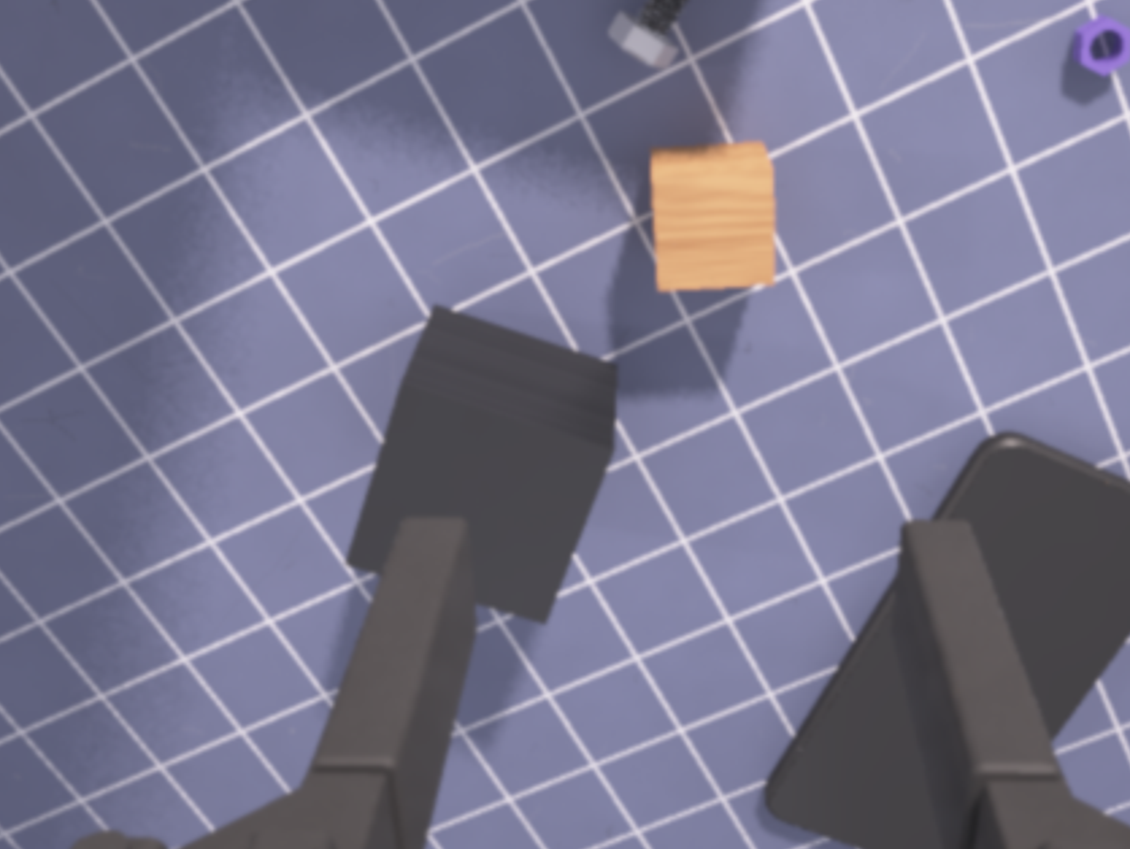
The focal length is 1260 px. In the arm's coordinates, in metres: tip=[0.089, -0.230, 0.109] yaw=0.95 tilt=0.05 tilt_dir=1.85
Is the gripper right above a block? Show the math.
Block: at (493, 455)
Where the gripper would land: (659, 185)
Gap right in the image: about -0.043 m
Gap up in the image: about -0.063 m
Image right, in the arm's axes = (cos(yaw), sin(yaw)) = (cos(0.95), sin(0.95)) = (0.582, 0.813)
Image up, in the arm's axes = (-sin(yaw), cos(yaw)) = (-0.813, 0.582)
Move = gap right * image right + gap up * image up = -0.043 * (0.582, 0.813) + (-0.063) * (-0.813, 0.582) = (0.026, -0.072) m
Goal = tip + move = (0.089, -0.230) + (0.026, -0.072) = (0.115, -0.302) m
Length of the move = sqrt(0.026^2 + (-0.072)^2) = 0.077 m
Lined up (within 0.02 m)? 0.077 >= 0.02, so no
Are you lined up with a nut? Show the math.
Nut: at (1117, 50)
Where the gripper would land: (659, 185)
Gap right in the image: about 0.120 m
Gap up in the image: about 0.028 m
Image right, in the arm's axes = (cos(yaw), sin(yaw)) = (cos(0.95), sin(0.95)) = (0.582, 0.813)
Image up, in the arm's axes = (-sin(yaw), cos(yaw)) = (-0.813, 0.582)
Move = gap right * image right + gap up * image up = 0.120 * (0.582, 0.813) + 0.028 * (-0.813, 0.582) = (0.047, 0.114) m
Goal = tip + move = (0.089, -0.230) + (0.047, 0.114) = (0.136, -0.116) m
Length of the move = sqrt(0.047^2 + 0.114^2) = 0.123 m
Lined up (within 0.02 m)? 0.123 >= 0.02, so no
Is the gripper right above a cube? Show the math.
Cube: at (712, 214)
Where the gripper would land: (659, 185)
Gap right in the image: about 0.013 m
Gap up in the image: about -0.008 m
Image right, in the arm's axes = (cos(yaw), sin(yaw)) = (cos(0.95), sin(0.95)) = (0.582, 0.813)
Image up, in the arm's axes = (-sin(yaw), cos(yaw)) = (-0.813, 0.582)
Move = gap right * image right + gap up * image up = 0.013 * (0.582, 0.813) + (-0.008) * (-0.813, 0.582) = (0.014, 0.006) m
Goal = tip + move = (0.089, -0.230) + (0.014, 0.006) = (0.103, -0.224) m
Length of the move = sqrt(0.014^2 + 0.006^2) = 0.015 m
Lined up (within 0.02 m)? 0.015 < 0.02, so yes
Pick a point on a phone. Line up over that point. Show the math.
Phone: at (1061, 609)
Where the gripper would land: (659, 185)
Gap right in the image: about 0.126 m
Gap up in the image: about -0.143 m
Image right, in the arm's axes = (cos(yaw), sin(yaw)) = (cos(0.95), sin(0.95)) = (0.582, 0.813)
Image up, in the arm's axes = (-sin(yaw), cos(yaw)) = (-0.813, 0.582)
Move = gap right * image right + gap up * image up = 0.126 * (0.582, 0.813) + (-0.143) * (-0.813, 0.582) = (0.190, 0.019) m
Goal = tip + move = (0.089, -0.230) + (0.190, 0.019) = (0.279, -0.211) m
Length of the move = sqrt(0.190^2 + 0.019^2) = 0.191 m
Lined up before the move (within 0.02 m)? 0.191 >= 0.02, so no
